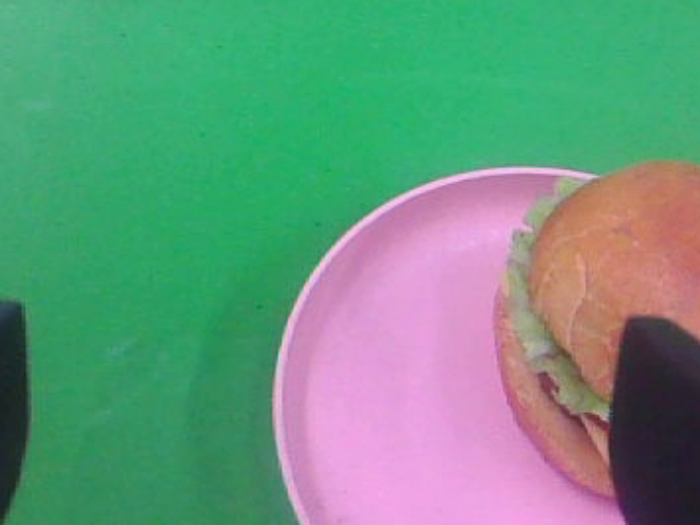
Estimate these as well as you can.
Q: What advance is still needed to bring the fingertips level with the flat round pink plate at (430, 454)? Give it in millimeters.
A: 196 mm.
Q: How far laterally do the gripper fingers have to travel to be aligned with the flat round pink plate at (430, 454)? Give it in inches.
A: 1.6 in to the right.
